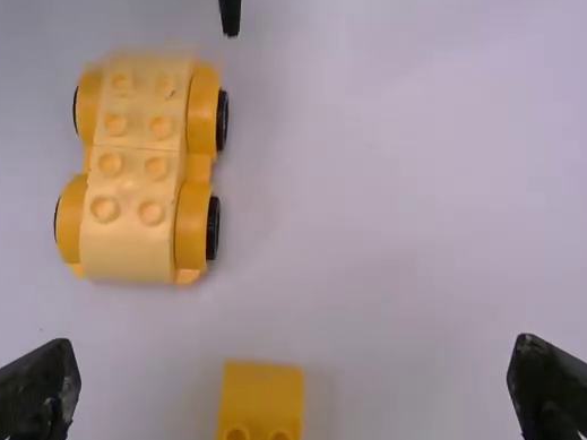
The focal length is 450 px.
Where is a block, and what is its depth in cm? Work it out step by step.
Pixel: (258, 410)
Edge pixels: (219, 411), (302, 421)
Span in pixels = sqrt((302 - 219)^2 + (421 - 411)^2) = 84 px
Physical span ≈ 3.1 cm
Depth = focal length * physical span / span in pixels = 450 * 3.1 / 84 = 16.6 cm
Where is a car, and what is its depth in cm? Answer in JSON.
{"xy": [134, 165], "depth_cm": 16.1}
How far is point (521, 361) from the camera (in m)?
0.089
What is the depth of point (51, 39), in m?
0.209
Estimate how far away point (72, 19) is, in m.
0.213
